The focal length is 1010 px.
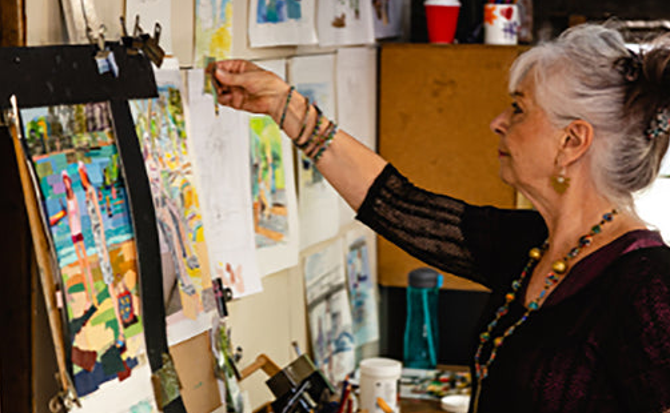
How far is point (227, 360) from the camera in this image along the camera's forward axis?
1.65 metres

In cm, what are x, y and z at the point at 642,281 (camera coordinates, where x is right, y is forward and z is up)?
(45, 147, -11)

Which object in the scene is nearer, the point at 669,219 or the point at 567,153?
the point at 567,153

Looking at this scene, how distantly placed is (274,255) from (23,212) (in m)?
1.00

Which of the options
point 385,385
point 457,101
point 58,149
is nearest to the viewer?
point 58,149

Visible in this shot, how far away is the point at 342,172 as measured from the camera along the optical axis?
179cm

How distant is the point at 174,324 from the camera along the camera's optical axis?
1.52 meters

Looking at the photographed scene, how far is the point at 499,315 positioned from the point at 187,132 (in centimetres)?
60

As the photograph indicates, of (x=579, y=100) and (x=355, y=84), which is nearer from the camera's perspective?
(x=579, y=100)

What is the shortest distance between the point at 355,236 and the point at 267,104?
4.04 feet

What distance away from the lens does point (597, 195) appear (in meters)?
1.61

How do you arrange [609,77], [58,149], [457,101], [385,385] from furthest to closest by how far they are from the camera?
[457,101]
[385,385]
[609,77]
[58,149]

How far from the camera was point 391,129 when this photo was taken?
3.09 m

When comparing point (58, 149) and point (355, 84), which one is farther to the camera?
point (355, 84)

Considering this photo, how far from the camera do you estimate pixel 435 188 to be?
3049 millimetres

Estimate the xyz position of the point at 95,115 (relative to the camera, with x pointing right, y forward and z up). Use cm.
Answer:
(-31, 131, 12)

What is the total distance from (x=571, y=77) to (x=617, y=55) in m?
0.08

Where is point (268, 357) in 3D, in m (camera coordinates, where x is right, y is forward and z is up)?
(-0.14, 2.18, -0.33)

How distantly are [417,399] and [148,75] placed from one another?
153 centimetres

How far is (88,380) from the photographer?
1241 mm

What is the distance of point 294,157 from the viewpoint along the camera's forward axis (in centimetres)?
239

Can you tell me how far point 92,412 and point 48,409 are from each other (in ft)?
0.39

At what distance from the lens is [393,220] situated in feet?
5.94
